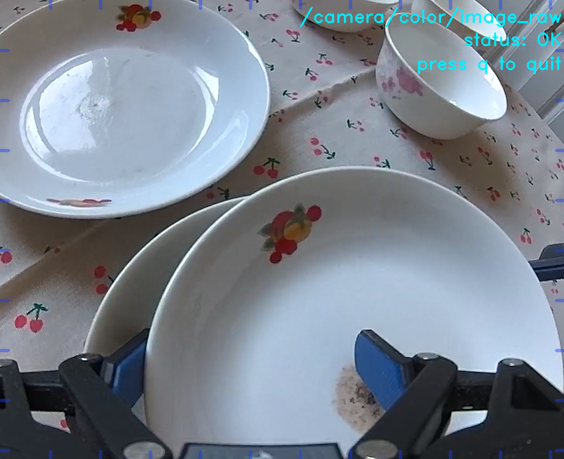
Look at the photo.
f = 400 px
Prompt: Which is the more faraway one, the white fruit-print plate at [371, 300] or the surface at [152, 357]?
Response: the white fruit-print plate at [371, 300]

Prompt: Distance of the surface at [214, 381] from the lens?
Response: about 141 millimetres

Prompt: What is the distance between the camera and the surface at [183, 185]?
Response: about 177 millimetres

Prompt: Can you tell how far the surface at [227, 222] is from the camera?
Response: about 147 millimetres

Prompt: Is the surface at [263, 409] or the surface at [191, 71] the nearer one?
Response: the surface at [263, 409]

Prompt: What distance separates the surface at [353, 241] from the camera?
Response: about 173 millimetres

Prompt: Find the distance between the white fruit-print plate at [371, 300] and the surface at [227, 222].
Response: about 72 millimetres

